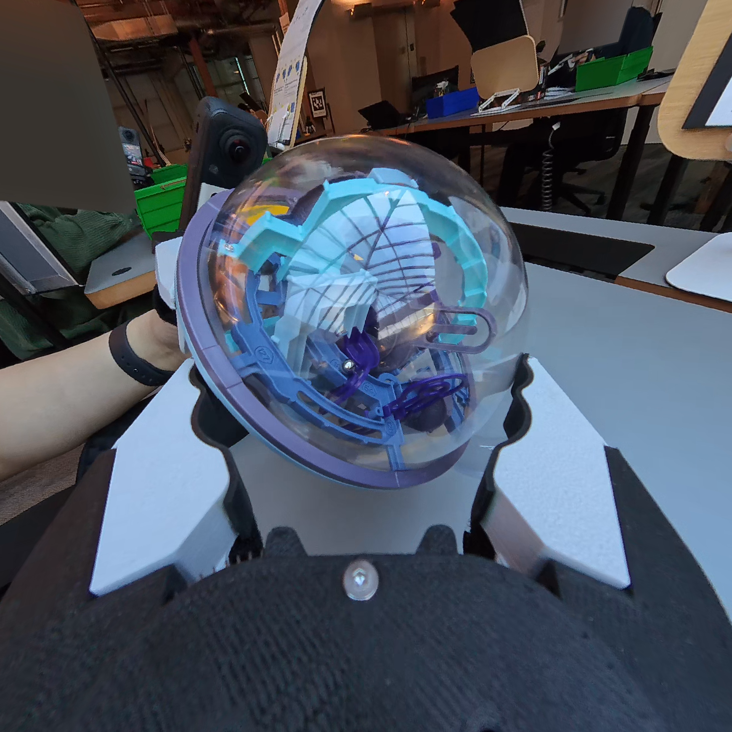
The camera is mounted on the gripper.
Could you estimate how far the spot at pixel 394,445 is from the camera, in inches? 4.2 in
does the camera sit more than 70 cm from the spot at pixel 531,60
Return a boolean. true
